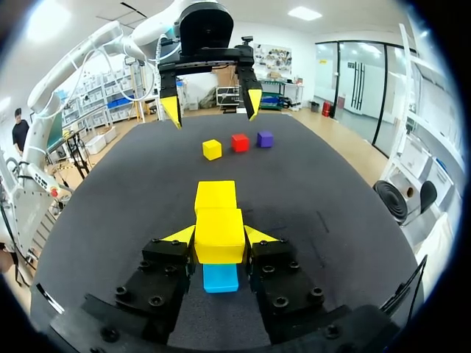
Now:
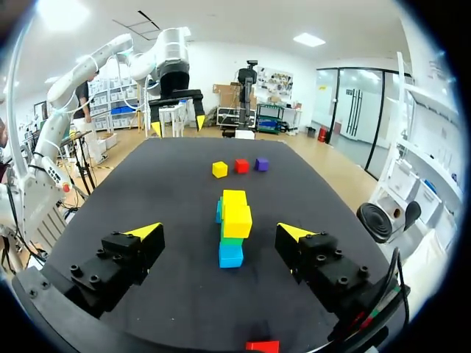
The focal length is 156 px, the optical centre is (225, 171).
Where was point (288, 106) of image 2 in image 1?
[289, 81]
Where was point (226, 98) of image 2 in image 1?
[223, 77]
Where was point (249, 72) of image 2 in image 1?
[245, 48]
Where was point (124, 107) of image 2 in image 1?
[120, 99]
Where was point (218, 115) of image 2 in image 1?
[217, 96]
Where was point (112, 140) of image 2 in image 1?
[111, 133]
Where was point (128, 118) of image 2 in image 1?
[126, 109]
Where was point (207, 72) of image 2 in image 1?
hidden
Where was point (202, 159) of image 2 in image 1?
[195, 139]
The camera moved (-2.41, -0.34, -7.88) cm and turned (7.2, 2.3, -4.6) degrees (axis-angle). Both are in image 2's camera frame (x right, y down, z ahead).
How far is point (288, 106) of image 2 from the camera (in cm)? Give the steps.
Match in image 1: (289, 81)
Lens distortion: too large to triangulate
Depth ~ 417.6 cm
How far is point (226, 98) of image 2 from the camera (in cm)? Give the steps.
Match in image 1: (223, 77)
Lens distortion: too large to triangulate
Depth ~ 385.1 cm
